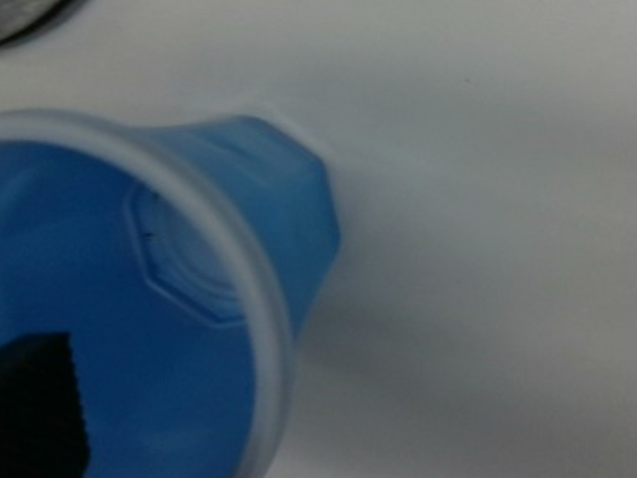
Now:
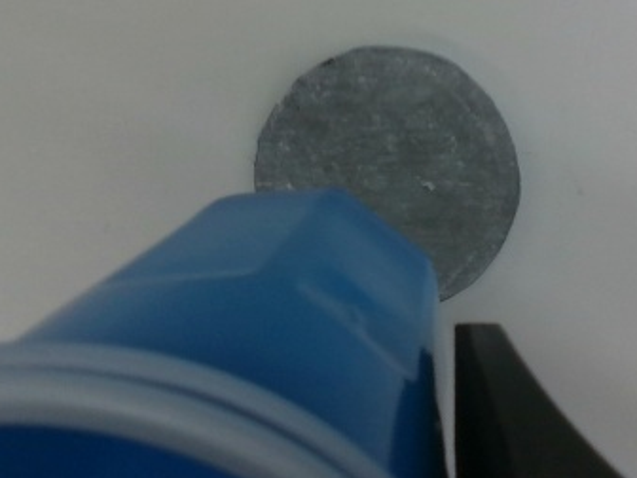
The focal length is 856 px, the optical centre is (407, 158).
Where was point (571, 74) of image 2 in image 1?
out of view
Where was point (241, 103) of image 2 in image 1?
out of view
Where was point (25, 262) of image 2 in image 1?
out of view
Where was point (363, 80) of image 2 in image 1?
out of view
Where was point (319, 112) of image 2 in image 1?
out of view
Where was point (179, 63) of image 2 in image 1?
out of view
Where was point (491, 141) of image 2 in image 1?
out of view
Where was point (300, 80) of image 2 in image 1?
out of view
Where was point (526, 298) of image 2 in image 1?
out of view
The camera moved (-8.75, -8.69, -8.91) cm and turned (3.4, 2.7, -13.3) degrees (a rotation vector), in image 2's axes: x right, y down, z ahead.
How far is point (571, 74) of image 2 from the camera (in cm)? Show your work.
Same point in image 1: out of view, so can't triangulate
Depth: about 27.4 cm
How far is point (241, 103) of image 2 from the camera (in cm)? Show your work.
Same point in image 1: out of view, so can't triangulate
Depth: about 28.9 cm
